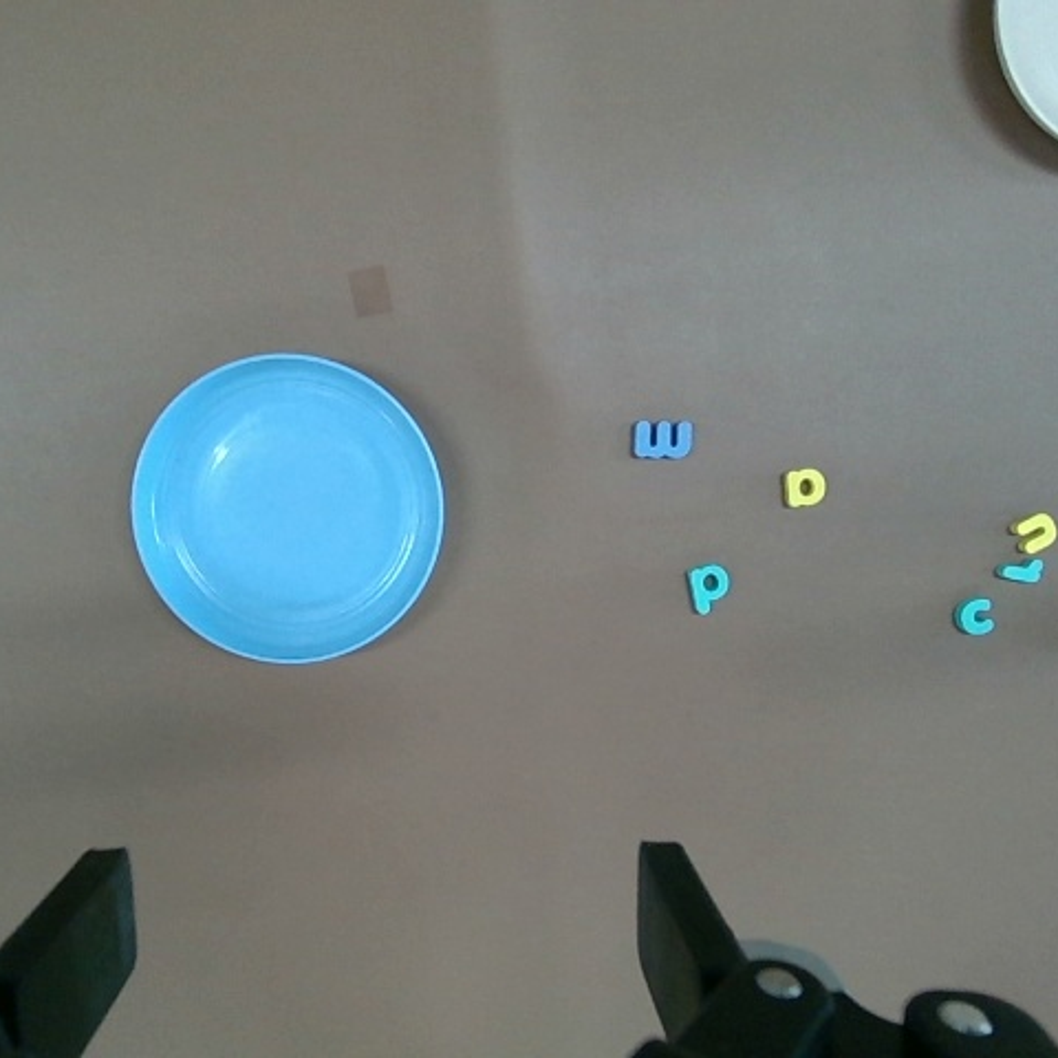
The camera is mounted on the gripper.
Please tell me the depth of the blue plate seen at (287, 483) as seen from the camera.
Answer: 56 centimeters
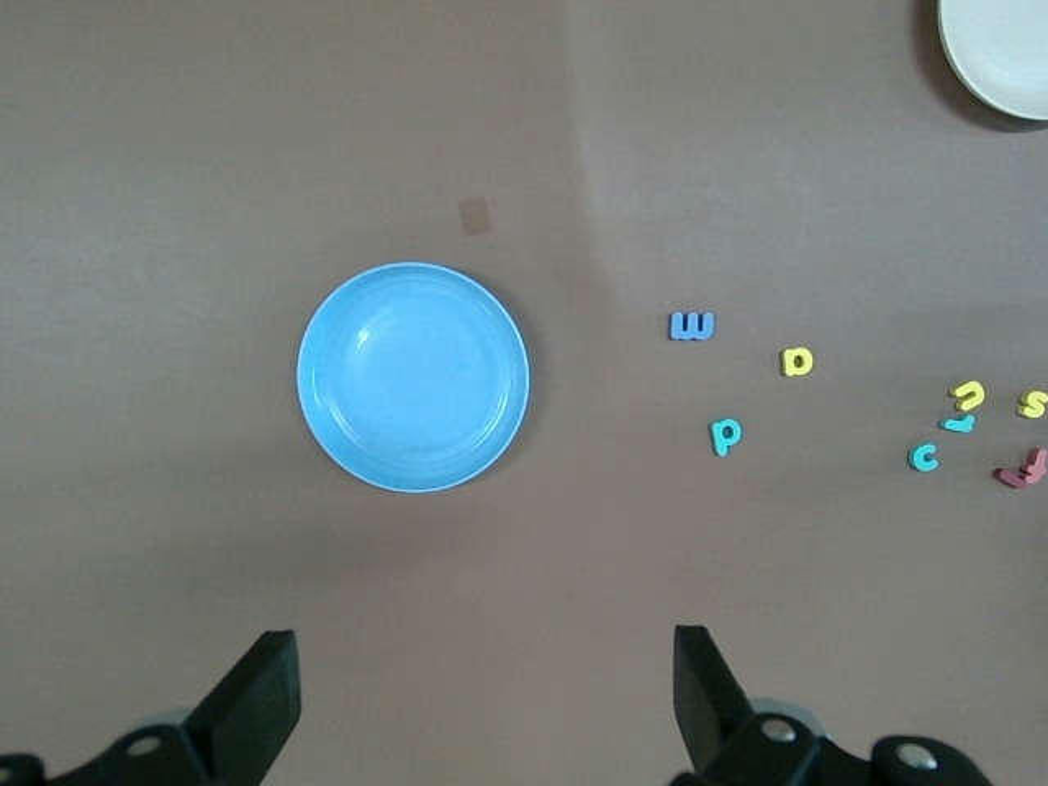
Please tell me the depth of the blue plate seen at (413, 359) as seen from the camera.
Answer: 56 centimeters
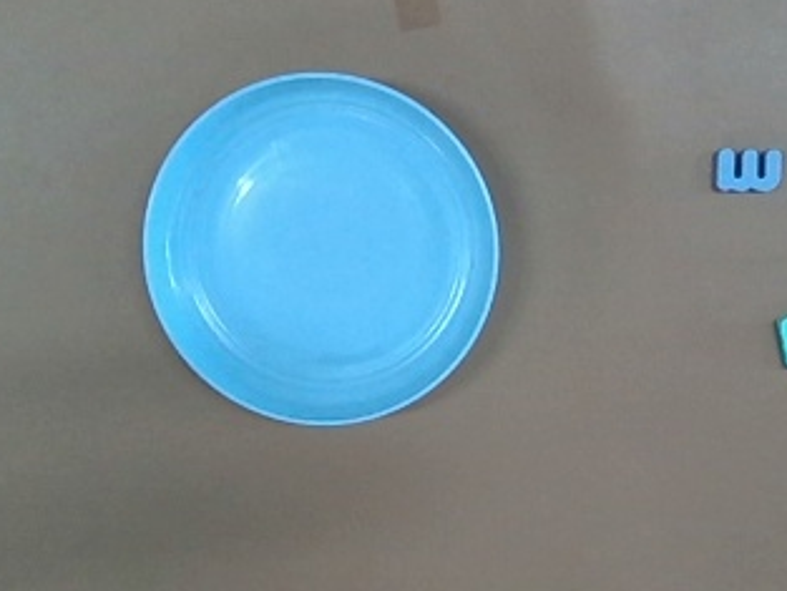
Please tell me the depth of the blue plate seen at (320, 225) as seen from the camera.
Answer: 56 centimeters
